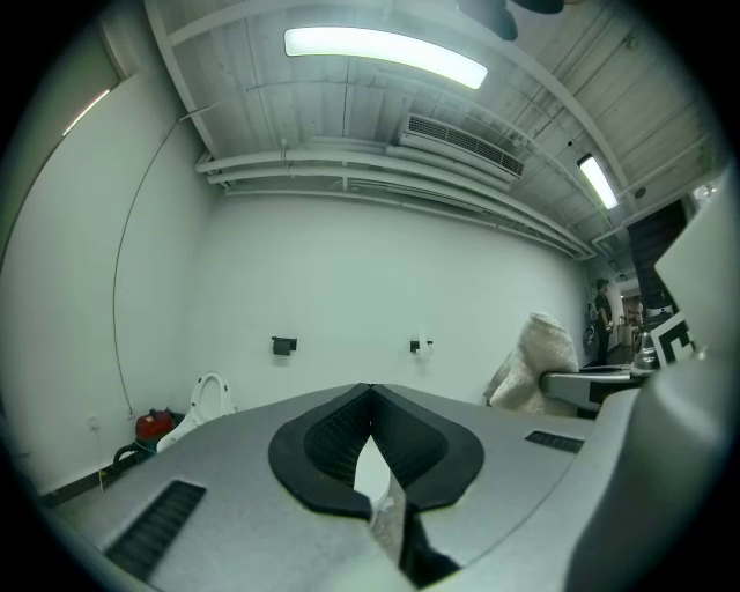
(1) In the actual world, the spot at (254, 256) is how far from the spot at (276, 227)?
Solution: 0.38 metres.
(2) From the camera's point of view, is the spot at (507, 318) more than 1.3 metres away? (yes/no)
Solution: Yes.
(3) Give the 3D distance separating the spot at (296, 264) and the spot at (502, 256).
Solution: 2.59 metres.
